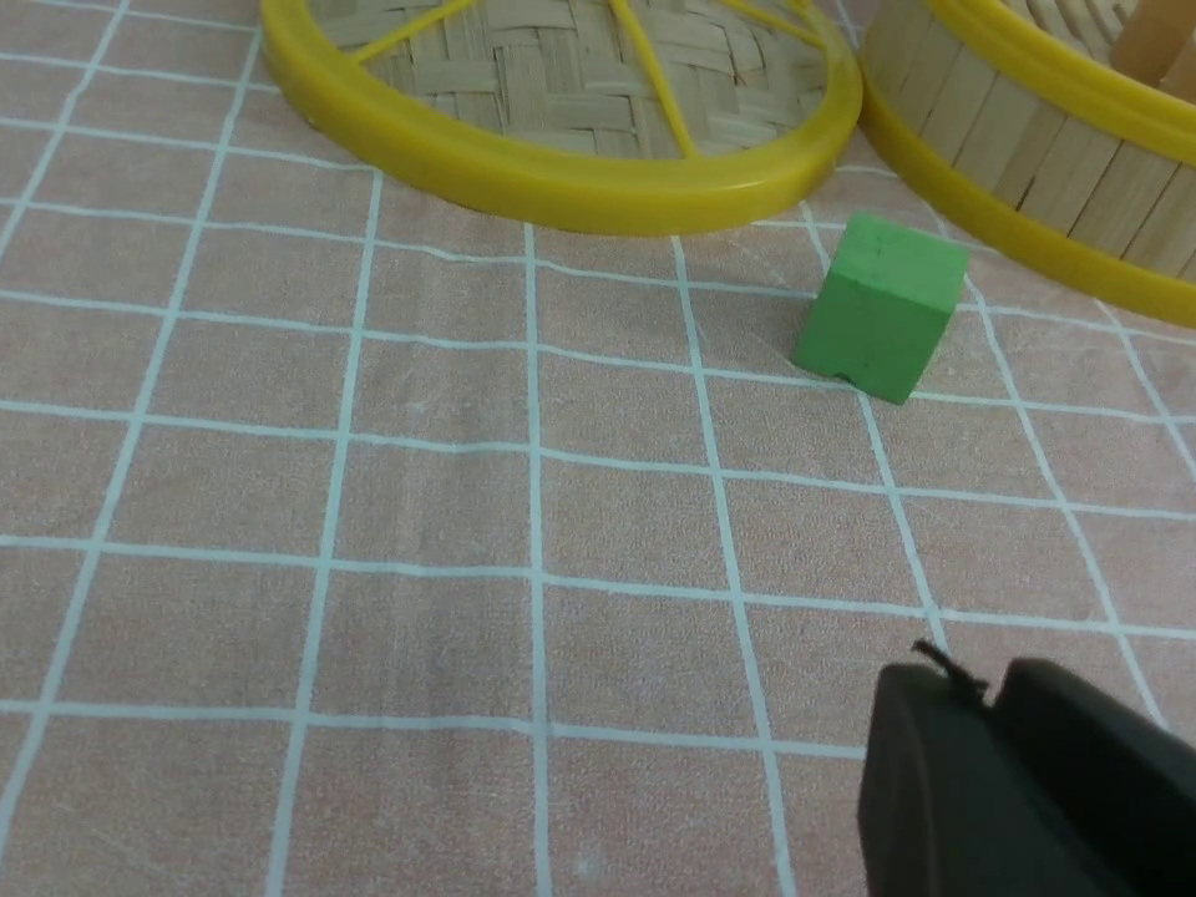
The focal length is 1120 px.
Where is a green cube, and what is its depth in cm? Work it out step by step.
Location: (882, 304)
Endpoints: (849, 382), (918, 231)
Span in pixels = √((918 - 849)² + (382 - 231)²) = 166 px
Actual span ≈ 4.9 cm
Distance from the camera = focal length × actual span / span in pixels = 1120 × 4.9 / 166 = 33.1 cm
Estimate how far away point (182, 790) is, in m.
0.224
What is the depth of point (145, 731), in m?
0.231
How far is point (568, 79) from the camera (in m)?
0.427
